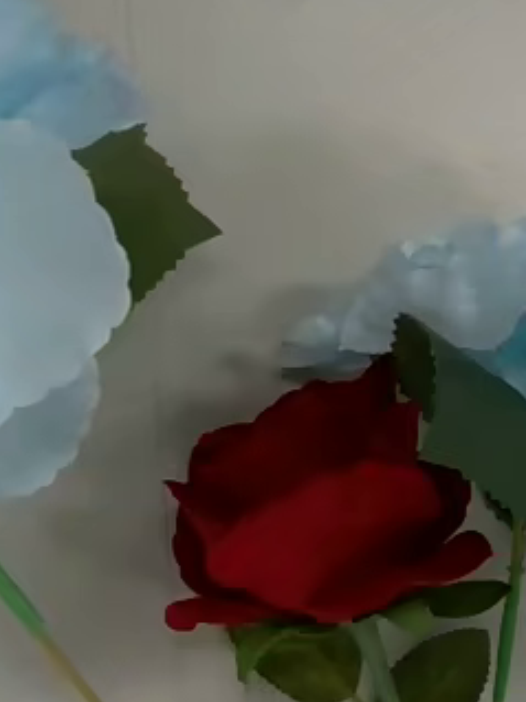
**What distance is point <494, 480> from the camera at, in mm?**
190 mm

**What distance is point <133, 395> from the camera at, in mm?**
263 mm

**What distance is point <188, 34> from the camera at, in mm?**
283 mm

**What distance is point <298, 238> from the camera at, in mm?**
291 mm

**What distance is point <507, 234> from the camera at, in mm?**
251 mm

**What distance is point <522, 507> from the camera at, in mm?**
194 mm

